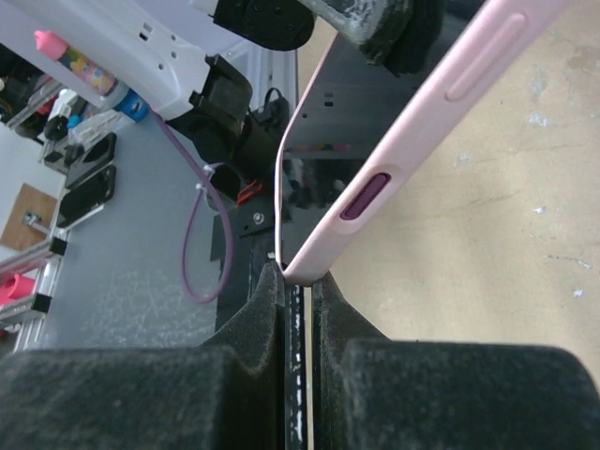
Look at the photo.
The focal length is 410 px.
Question: So how far is the surface at (476, 327) from the surface at (446, 208)?
Answer: About 0.109 m.

Question: Compute the depth of the surface at (97, 237) in camera coordinates.
Answer: About 0.700 m.

Question: What depth does the camera see the surface at (405, 399) at?
Answer: About 0.031 m.

Question: Can you tell how far the surface at (234, 230) is from the camera?
Answer: About 0.507 m.

Question: Tell me which of the surface at (476, 73) and the surface at (379, 180) sits nearer to the lens.
Answer: The surface at (476, 73).

Question: Depth of the surface at (476, 327) from the viewer?
Answer: About 0.309 m.

Question: What's the as-the-crow-flies distance from the surface at (379, 180) to the surface at (97, 237)?
Answer: About 0.709 m.

Question: Between the surface at (405, 399) and the surface at (234, 230), what's the distance?
Answer: About 0.484 m.

